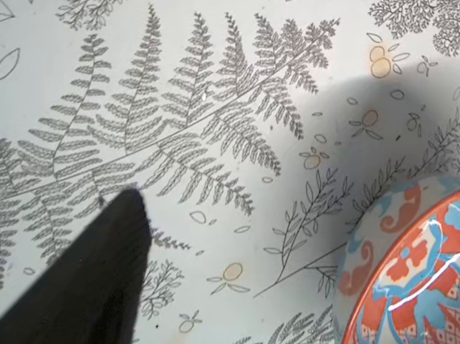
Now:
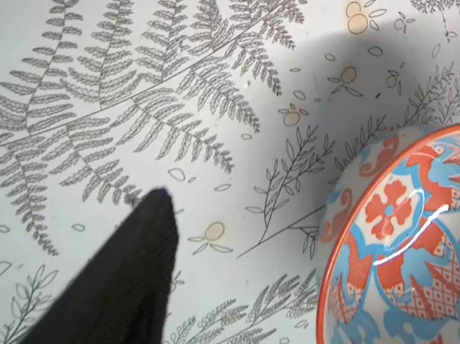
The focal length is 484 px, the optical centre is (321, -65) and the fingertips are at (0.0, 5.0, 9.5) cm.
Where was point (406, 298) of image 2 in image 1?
[419, 340]
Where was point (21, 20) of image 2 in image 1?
[51, 68]
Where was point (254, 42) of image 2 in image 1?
[278, 87]
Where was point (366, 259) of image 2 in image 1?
[380, 301]
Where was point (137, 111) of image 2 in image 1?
[161, 156]
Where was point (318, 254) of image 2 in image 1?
[333, 295]
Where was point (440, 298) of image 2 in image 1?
[452, 342]
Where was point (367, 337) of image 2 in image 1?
out of view
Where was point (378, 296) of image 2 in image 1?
[391, 338]
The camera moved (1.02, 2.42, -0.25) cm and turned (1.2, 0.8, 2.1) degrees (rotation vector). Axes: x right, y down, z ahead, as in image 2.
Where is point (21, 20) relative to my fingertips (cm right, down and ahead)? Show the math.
Same point in image 1: (51, 68)
Lens distortion: small
Corrected for the turn = (51, 68) rotated by (-1.2, -0.8, -2.1) degrees = (46, 90)
Shift in y = 90 − 20 = 70 px
Pixels from centre = 90 − (-65) = 155 px
Depth = (focal length × move down − pixels from centre × move ahead) ÷ shift = (484 × 2.42 − 155 × (-0.25)) ÷ 70 = (1171.28 − (-38.75)) ÷ 70 = 1210.03 ÷ 70 = 17.3 cm
Right of the camera ≈ -10.8 cm
Down from the camera ≈ 2.9 cm
From the fingertips = (right, down, depth) − fingertips = (-10.8, 2.9, 17.3) − (0.0, 5.0, 9.5) = (-10.8, -2.1, 7.8) cm
Would closing now pinch that exact spot? no
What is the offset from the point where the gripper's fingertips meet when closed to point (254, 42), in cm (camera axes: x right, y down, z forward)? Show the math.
Same point in image 1: (278, 87)
Lens distortion: small
Corrected for the turn = (278, 87) rotated by (-1.2, -0.8, -2.1) degrees = (277, 100)
Shift in y = 100 − 42 = 58 px
Pixels from centre = 100 − (-65) = 165 px
Depth = (focal length × move down − pixels from centre × move ahead) ÷ shift = (484 × 2.42 − 165 × (-0.25)) ÷ 58 = (1171.28 − (-41.25)) ÷ 58 = 1212.53 ÷ 58 = 20.9 cm
Right of the camera ≈ -2.9 cm
Down from the camera ≈ 4.4 cm
From the fingertips = (right, down, depth) − fingertips = (-2.9, 4.4, 20.9) − (0.0, 5.0, 9.5) = (-2.9, -0.6, 11.4) cm
Would closing now pinch that exact spot? no
